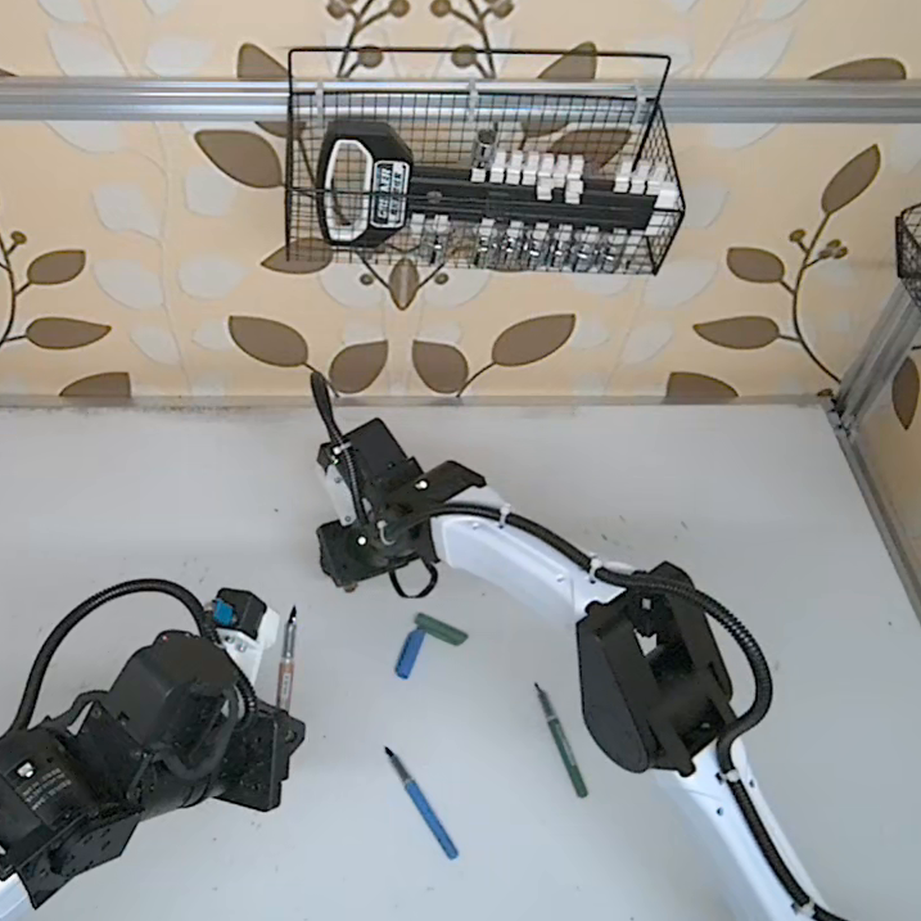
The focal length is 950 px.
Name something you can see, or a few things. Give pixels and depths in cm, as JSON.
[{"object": "green pen", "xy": [582, 790], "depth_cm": 89.9}, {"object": "black tool in basket", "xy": [371, 186], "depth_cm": 84.6}, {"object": "blue pen", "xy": [424, 806], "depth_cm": 88.5}]
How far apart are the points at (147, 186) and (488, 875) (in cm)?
77.7
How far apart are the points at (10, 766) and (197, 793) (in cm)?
13.1
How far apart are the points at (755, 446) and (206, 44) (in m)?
0.789
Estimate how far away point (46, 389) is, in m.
1.259
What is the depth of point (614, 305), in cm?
114.0
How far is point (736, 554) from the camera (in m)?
1.082
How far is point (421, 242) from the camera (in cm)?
88.5
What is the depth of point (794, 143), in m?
0.985
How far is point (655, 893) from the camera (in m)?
0.838
